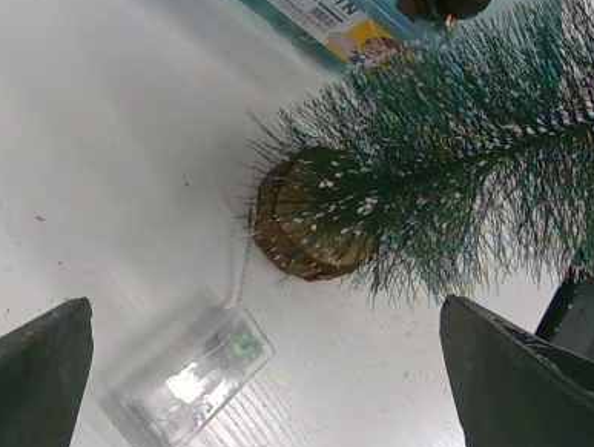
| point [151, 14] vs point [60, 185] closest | point [60, 185] |
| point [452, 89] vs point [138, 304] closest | point [452, 89] |
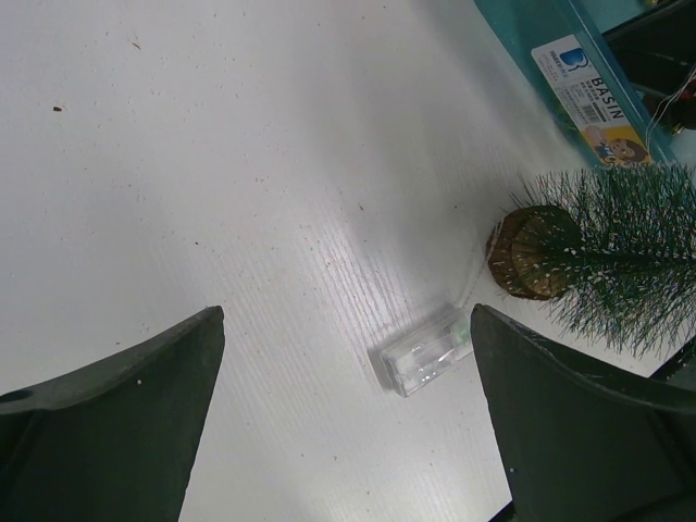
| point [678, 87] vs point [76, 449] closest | point [76, 449] |
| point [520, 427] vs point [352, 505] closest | point [520, 427] |
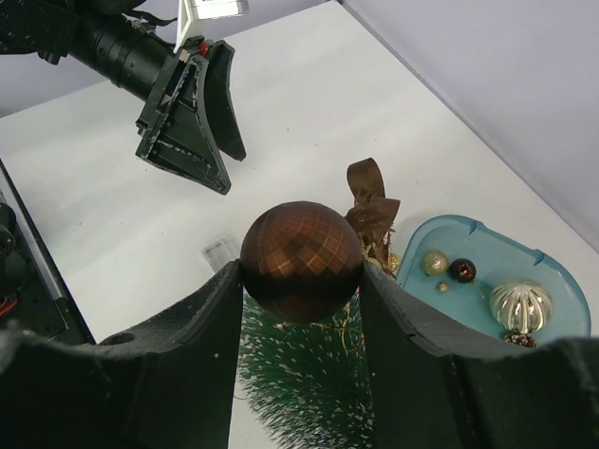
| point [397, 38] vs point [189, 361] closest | point [189, 361] |
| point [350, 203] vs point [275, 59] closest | point [350, 203] |
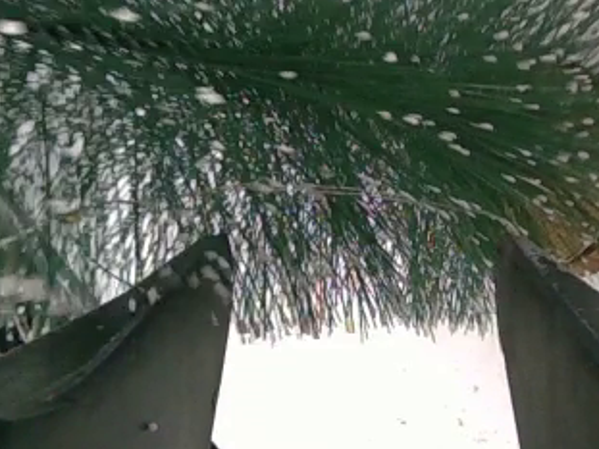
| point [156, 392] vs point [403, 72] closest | point [156, 392] |
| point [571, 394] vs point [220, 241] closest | point [571, 394] |
